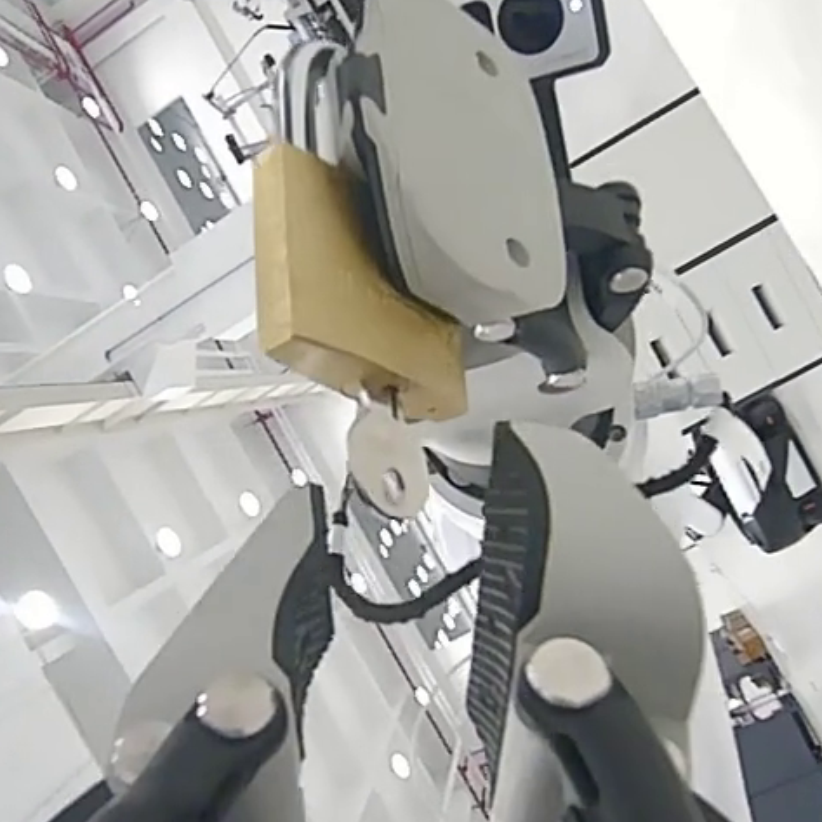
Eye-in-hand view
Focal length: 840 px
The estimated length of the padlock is 4.3 centimeters.
